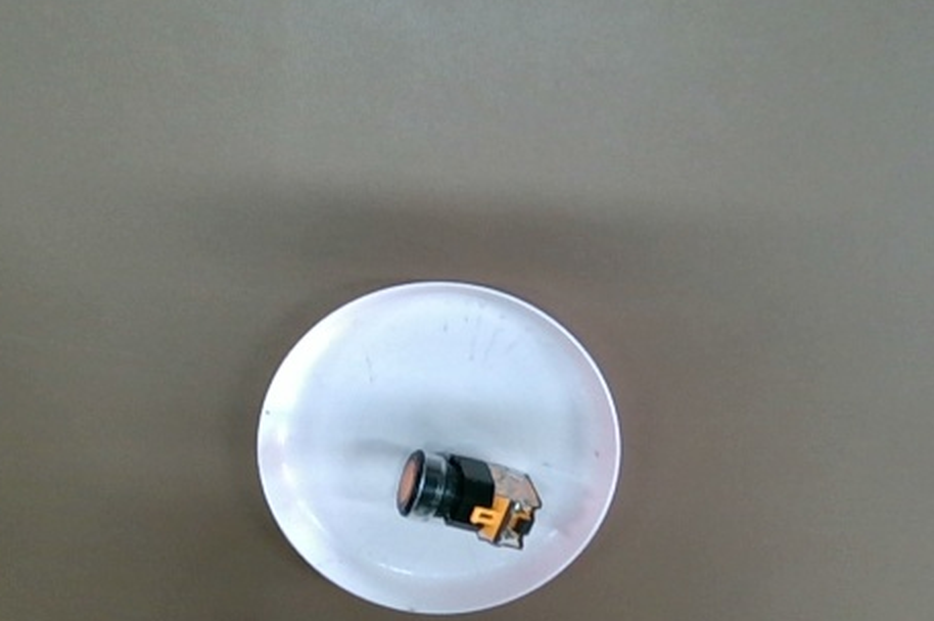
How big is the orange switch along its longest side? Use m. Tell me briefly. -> It measures roughly 0.071 m.
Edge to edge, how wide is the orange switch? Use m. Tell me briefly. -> Just about 0.036 m.
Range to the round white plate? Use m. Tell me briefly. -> Close to 0.422 m.
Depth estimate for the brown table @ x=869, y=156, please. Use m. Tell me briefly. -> 0.376 m or so.
